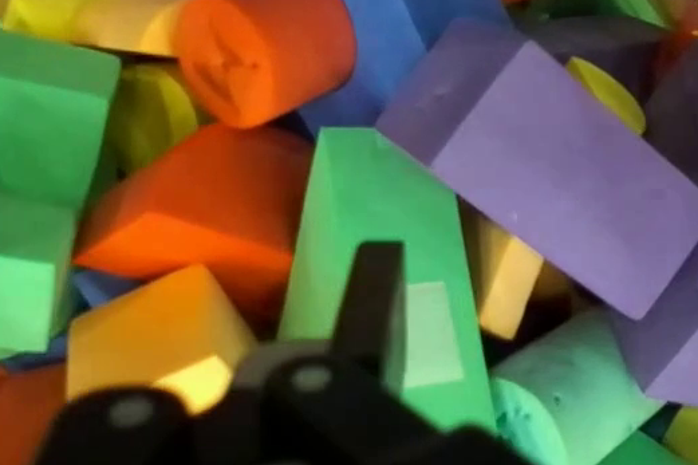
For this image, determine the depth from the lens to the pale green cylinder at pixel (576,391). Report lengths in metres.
0.261 metres
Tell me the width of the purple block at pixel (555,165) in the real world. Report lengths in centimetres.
3.6 centimetres
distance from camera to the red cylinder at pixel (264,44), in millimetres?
240 millimetres
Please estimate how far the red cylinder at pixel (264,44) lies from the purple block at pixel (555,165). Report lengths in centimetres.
7.7 centimetres
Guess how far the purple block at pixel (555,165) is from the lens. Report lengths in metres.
0.227 metres
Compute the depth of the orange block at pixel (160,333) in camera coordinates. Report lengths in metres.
0.241 metres
